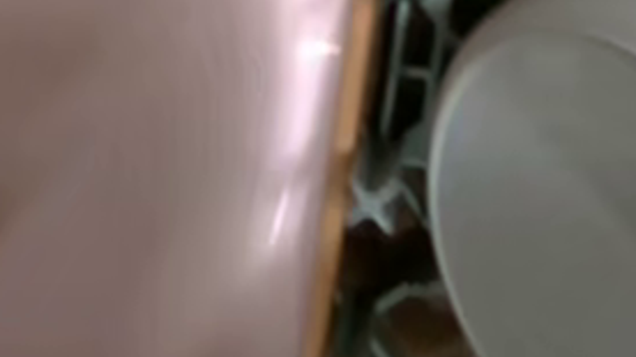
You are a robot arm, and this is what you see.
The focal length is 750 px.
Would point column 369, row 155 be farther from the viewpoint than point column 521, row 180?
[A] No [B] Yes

[B] Yes

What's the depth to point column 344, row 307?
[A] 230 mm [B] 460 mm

[A] 230 mm

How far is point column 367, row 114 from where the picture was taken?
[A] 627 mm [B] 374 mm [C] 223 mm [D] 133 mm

[C] 223 mm

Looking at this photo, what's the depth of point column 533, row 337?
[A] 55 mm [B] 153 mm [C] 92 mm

[B] 153 mm

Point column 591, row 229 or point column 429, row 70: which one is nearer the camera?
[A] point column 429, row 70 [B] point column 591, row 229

[B] point column 591, row 229

